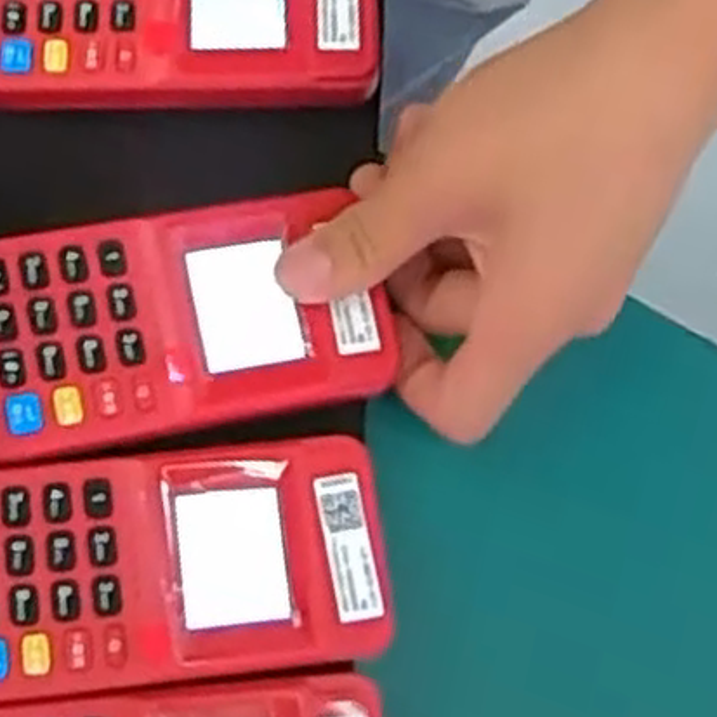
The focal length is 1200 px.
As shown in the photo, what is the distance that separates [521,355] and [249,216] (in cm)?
8.6

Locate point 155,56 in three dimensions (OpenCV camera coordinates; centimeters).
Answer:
(-6.1, -9.1, 35.4)

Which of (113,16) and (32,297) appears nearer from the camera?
(32,297)

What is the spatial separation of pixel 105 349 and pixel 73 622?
0.240ft

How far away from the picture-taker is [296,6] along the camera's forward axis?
363mm

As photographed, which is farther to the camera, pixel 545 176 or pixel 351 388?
pixel 351 388

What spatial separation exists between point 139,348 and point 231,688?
0.308ft

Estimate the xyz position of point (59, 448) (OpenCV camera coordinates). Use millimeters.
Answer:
(-80, 24, 317)

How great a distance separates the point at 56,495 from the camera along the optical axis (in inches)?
12.47

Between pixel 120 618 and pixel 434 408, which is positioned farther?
pixel 434 408

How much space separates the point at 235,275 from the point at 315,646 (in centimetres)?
10.4

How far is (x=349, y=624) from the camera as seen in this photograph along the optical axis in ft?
1.08

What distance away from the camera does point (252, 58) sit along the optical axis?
14.06 inches

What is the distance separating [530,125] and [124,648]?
0.17 m

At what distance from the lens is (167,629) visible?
316 millimetres

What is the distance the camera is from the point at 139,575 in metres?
0.32

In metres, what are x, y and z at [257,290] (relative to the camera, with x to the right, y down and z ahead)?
(-0.029, -0.019, 0.341)

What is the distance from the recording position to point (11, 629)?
1.008 feet

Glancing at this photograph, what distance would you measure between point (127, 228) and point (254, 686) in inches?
5.09

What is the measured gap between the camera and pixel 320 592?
0.33 metres

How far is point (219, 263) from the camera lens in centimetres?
33.9
